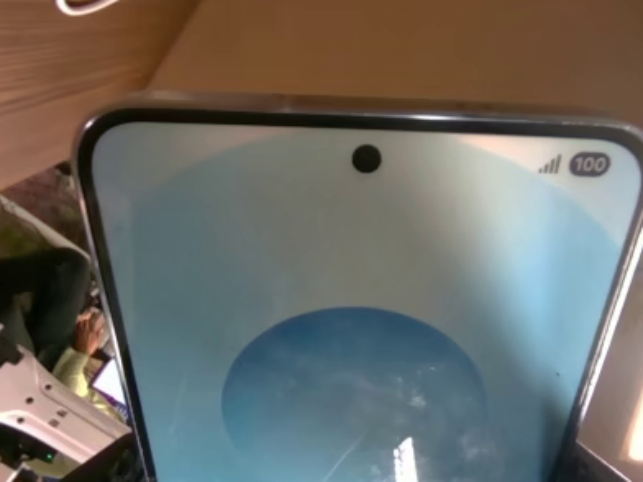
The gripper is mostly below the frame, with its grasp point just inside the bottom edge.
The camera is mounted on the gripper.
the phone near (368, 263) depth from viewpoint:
73 millimeters
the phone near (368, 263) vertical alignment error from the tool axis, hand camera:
Up by 42 millimeters
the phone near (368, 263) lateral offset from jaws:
Right by 3 millimeters
